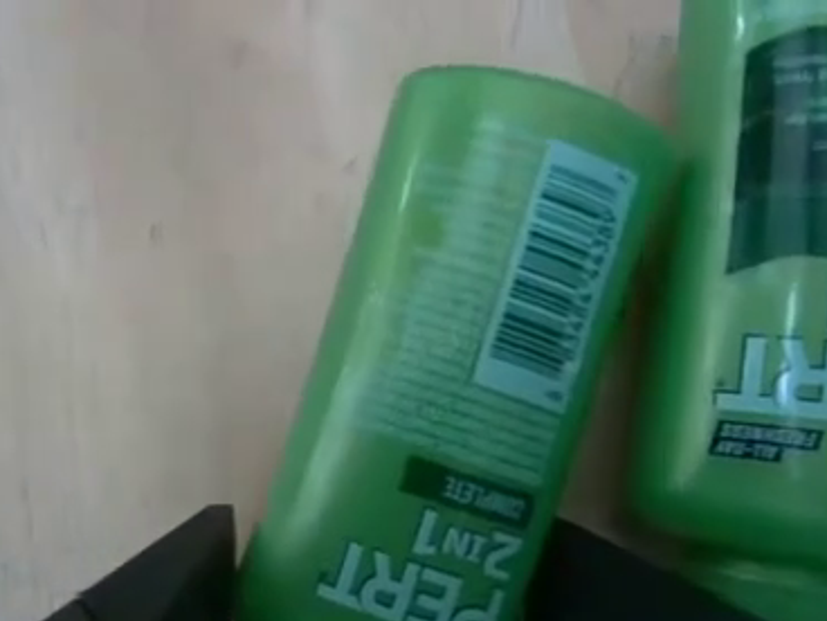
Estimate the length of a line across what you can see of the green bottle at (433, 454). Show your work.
True size ≈ 3.2 cm
Edges: (299, 410), (558, 495)
Size in the image = √((558 - 299)² + (495 - 410)²) = 273 px
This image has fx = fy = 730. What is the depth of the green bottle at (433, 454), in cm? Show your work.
Depth = focal length × true size / size in the image = 730 × 3.2 / 273 = 8.6 cm
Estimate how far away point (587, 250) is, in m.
0.083
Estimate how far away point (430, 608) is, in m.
0.084
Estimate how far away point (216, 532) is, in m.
0.097
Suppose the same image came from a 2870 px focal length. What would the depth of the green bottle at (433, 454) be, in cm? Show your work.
Depth = focal length × true size / size in the image = 2870 × 3.2 / 273 = 33.6 cm
